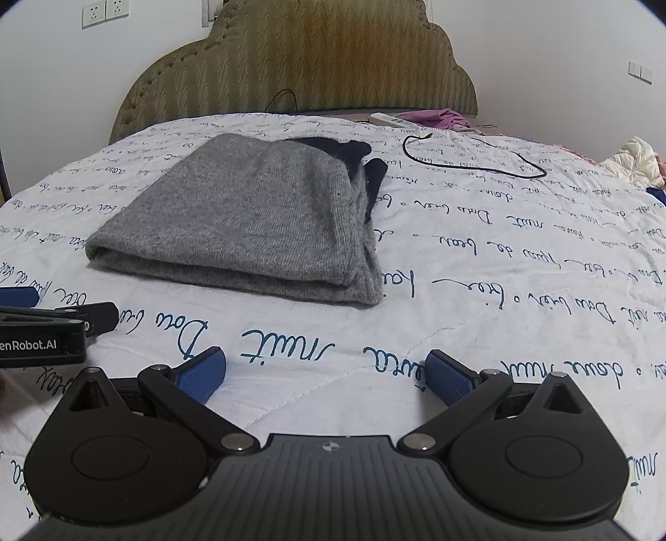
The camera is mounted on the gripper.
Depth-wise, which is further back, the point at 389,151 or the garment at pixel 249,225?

The point at 389,151

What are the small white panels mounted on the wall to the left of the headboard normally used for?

Plugging in electrical devices

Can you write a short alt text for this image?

A robot gripper faces a folded grey knit item lying on a bed with white, script-printed bedding.

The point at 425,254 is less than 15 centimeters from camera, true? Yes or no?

No

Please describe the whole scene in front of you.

You are looking across a bed covered in white fabric printed with blue handwriting-style words, with a folded grey knit item lying on it and some dark fabric showing behind its edge. A dark cord and some purple fabric lie farther back, near a tufted, curved headboard against a pale wall. Your black gripper with blue pads is in the foreground, and part of another black device is visible at the left edge.

